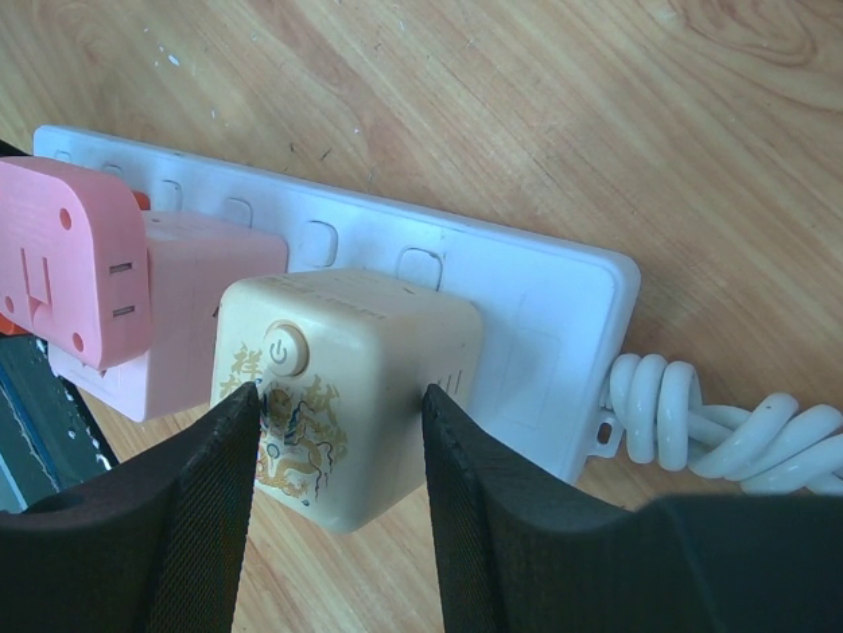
1. Moving a pointer leftward across the image, is the white power strip reached after the pink adapter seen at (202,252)?
A) no
B) yes
A)
2. If the aim is to nudge the white power strip so it ends up further from the pink adapter, should the gripper contact the white power strip on its right or left side from the camera's perspective?
A) right
B) left
B)
